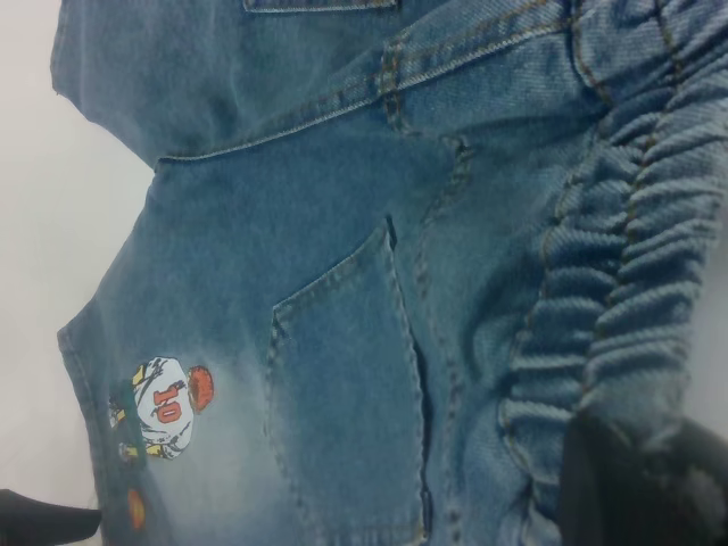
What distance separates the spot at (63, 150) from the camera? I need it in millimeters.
~578 mm.
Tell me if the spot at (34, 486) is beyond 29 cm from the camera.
Yep.
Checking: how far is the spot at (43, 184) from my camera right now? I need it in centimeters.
~60.3 cm.
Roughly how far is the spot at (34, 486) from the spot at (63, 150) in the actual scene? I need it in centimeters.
~31.7 cm.
